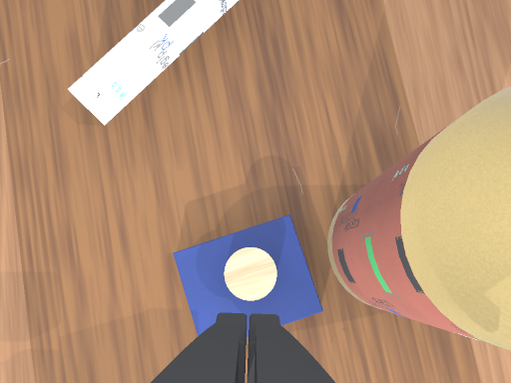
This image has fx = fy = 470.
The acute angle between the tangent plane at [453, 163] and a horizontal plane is 64 deg.
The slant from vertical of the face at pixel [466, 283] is 26 deg.
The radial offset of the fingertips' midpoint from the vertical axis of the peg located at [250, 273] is 2.1 cm.
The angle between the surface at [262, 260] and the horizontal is 0 deg.
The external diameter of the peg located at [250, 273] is 2.6 cm.
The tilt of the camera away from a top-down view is 9 deg.
